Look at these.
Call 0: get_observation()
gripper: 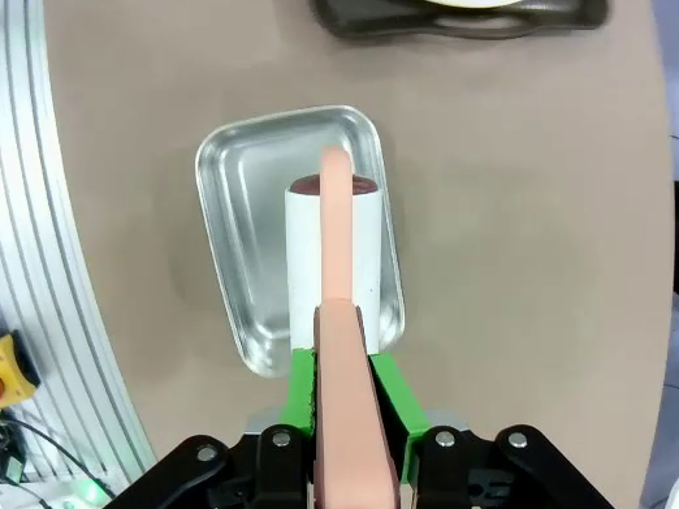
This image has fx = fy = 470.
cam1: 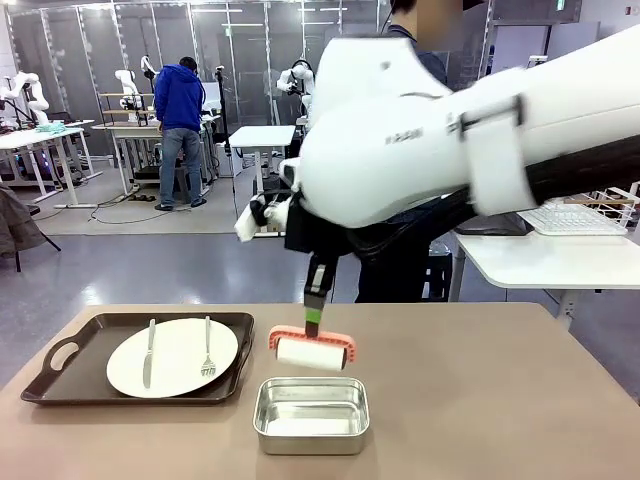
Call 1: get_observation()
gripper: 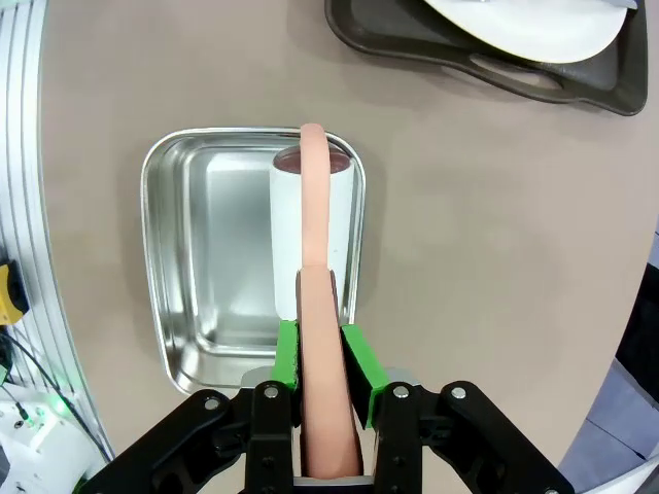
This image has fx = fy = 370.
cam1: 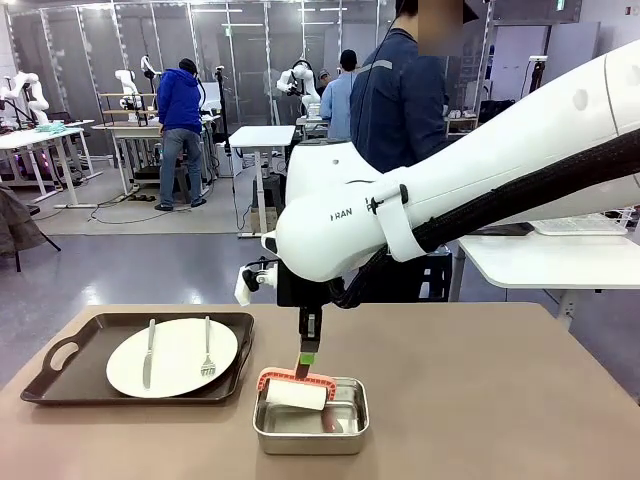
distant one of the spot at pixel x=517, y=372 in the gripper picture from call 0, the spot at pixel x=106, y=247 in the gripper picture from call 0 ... the spot at pixel x=517, y=372 in the gripper picture from call 0
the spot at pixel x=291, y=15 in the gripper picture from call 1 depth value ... 216 millimeters
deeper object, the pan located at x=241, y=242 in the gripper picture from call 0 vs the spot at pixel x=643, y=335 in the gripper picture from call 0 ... the spot at pixel x=643, y=335 in the gripper picture from call 0
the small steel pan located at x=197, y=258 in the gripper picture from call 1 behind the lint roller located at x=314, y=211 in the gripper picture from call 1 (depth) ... 98 millimeters
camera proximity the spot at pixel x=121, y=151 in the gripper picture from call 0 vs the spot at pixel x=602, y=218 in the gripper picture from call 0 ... the spot at pixel x=121, y=151 in the gripper picture from call 0
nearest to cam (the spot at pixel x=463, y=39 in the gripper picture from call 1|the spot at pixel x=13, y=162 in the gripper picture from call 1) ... the spot at pixel x=463, y=39 in the gripper picture from call 1
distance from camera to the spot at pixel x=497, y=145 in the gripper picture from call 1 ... 258 millimeters
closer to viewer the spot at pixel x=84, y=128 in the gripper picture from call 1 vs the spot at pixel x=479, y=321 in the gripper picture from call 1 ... the spot at pixel x=84, y=128 in the gripper picture from call 1
